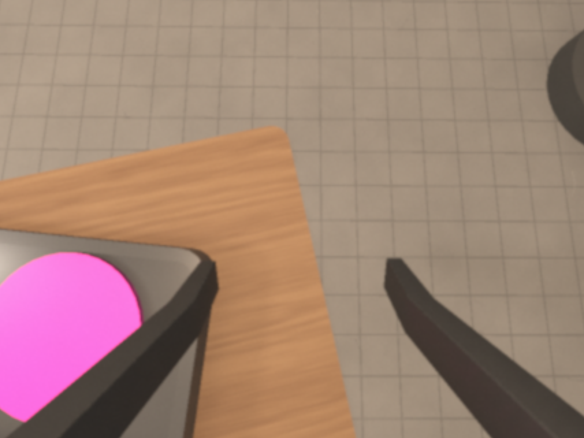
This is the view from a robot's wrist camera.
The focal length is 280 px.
> Can you measure the coaster at pixel (52, 327) to the spot at (15, 397)? No need to be exact.
About 4 cm.
> Depth reading at the coaster at pixel (52, 327)? No need to be exact.
About 16 cm.
> Guess how far the spot at (203, 430) is from the lens. No need to be exact.
About 16 cm.
> Using depth, how far is the spot at (501, 63) from the spot at (203, 430)? No need to be exact.
About 29 cm.
> What is the distance between the camera and the spot at (360, 412)? No need to be exact.
About 16 cm.
